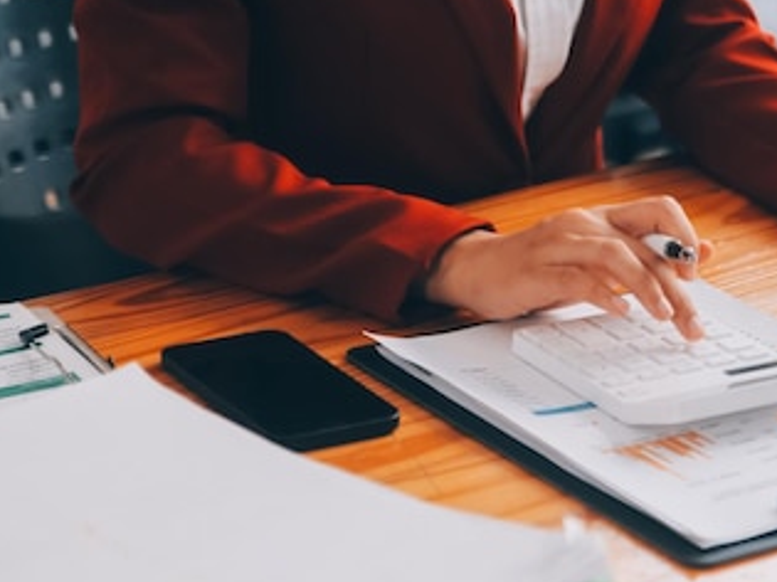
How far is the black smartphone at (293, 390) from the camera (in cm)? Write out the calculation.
Edges: (162, 351), (398, 423)
Real span parallel to the image plane ~ 14.8 cm
Apparent span = sqrt((398 - 162)**2 + (423 - 351)**2) = 247 px
Focal length ~ 1910 px
Depth = focal length * real span / apparent span = 1910 * 14.8 / 247 = 114.4 cm
